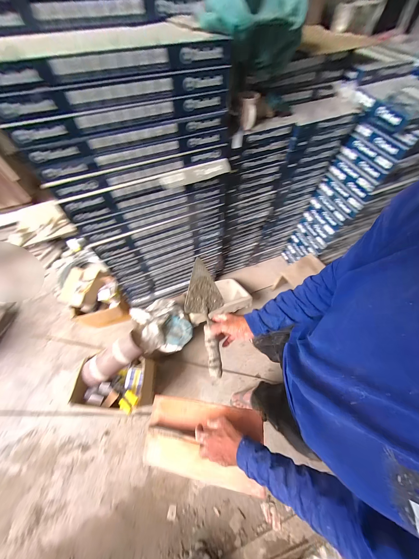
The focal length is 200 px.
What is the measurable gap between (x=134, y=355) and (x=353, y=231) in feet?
5.084

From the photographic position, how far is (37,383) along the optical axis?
4.176 feet

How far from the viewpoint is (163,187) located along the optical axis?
0.742m

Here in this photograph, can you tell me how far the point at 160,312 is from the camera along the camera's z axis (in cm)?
113.2

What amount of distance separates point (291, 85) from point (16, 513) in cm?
236.8

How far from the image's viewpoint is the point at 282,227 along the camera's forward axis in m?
1.408

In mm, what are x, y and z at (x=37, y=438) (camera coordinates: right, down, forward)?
(-987, 910, 1131)

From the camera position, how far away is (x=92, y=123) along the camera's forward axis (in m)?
0.540

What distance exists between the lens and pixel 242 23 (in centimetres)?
52.0

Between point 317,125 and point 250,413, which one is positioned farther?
point 317,125

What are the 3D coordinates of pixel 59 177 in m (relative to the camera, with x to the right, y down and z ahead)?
(-0.462, -0.315, 0.610)

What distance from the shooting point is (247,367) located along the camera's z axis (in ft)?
4.332

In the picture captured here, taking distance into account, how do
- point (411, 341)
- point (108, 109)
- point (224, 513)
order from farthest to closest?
point (224, 513)
point (108, 109)
point (411, 341)

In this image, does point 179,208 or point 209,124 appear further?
point 179,208

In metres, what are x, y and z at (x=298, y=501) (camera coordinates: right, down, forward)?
(0.143, 0.358, 0.319)

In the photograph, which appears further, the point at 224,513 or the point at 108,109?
the point at 224,513

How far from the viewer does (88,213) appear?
2.328ft

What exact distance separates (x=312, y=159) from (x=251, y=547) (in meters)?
1.885

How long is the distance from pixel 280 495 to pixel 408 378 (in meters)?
0.340

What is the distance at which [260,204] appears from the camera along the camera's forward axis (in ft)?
3.617

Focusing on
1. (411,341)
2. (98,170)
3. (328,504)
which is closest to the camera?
(411,341)

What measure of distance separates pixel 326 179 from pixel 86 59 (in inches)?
48.47

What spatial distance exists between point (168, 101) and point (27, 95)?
33.5 centimetres
